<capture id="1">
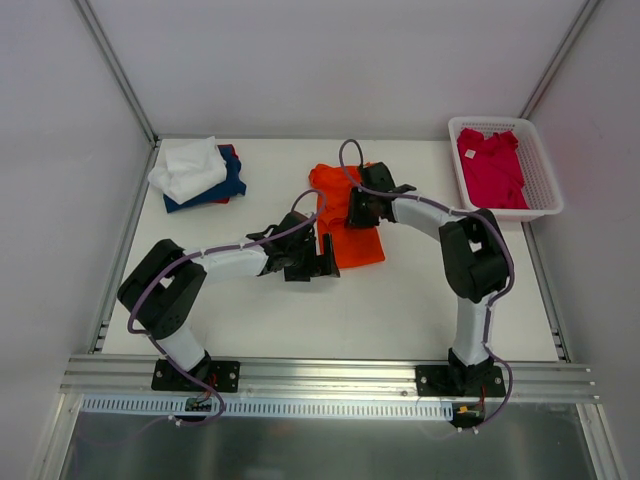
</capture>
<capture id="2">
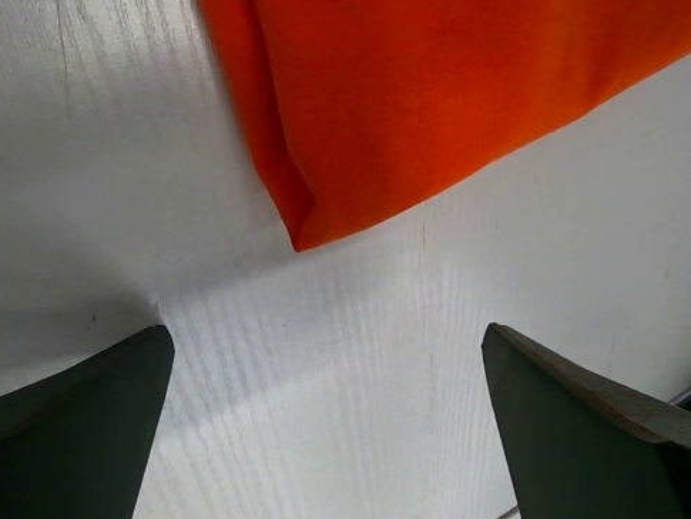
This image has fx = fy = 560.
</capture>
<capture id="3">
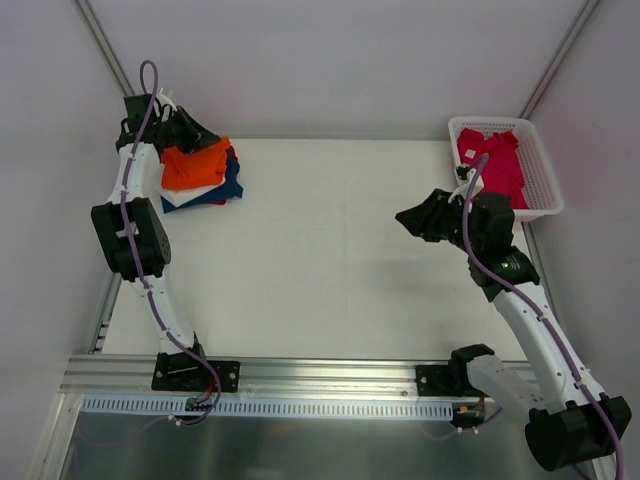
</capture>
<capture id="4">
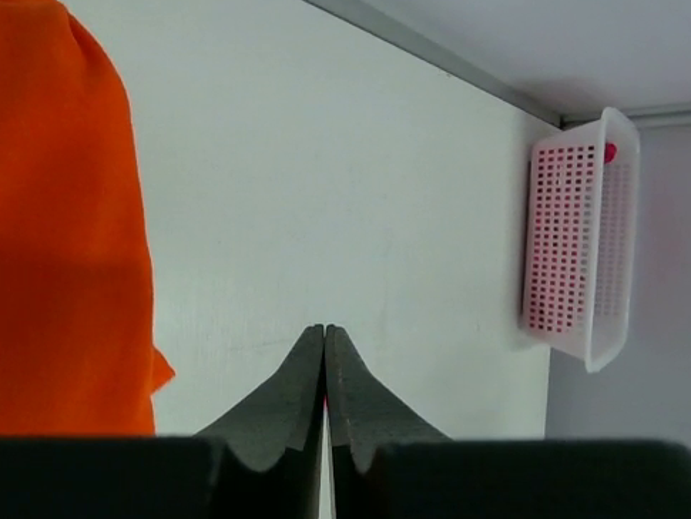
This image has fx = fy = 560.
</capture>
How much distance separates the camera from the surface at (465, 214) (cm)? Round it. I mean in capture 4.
65 cm
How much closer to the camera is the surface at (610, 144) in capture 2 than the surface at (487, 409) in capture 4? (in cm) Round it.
53 cm
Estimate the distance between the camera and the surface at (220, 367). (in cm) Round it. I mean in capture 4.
36 cm
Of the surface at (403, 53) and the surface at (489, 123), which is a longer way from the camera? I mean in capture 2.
the surface at (489, 123)
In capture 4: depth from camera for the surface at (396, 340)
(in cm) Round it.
54 cm
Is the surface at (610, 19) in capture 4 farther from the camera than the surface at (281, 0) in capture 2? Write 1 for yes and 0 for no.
1
